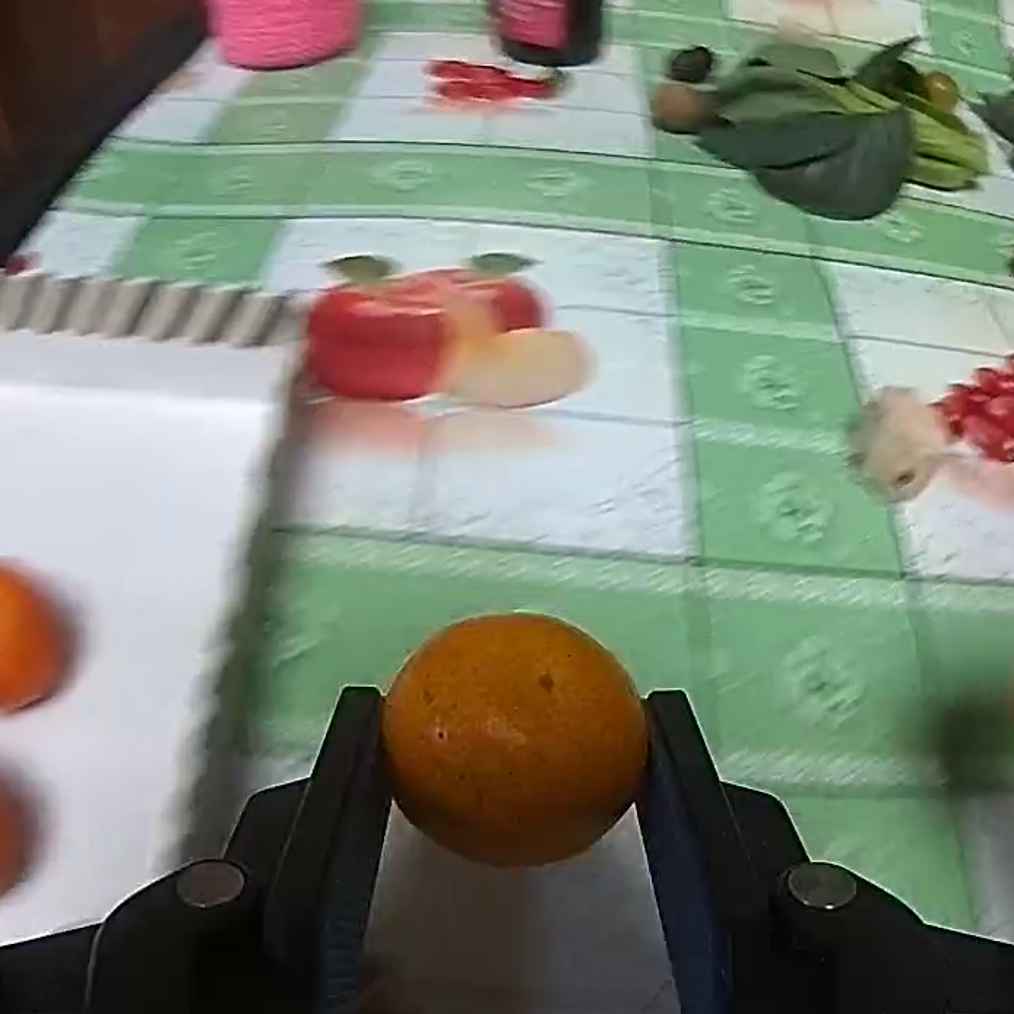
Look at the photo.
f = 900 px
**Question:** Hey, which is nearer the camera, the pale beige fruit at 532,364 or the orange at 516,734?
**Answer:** The orange.

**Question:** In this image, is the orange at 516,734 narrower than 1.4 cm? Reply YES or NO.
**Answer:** NO.

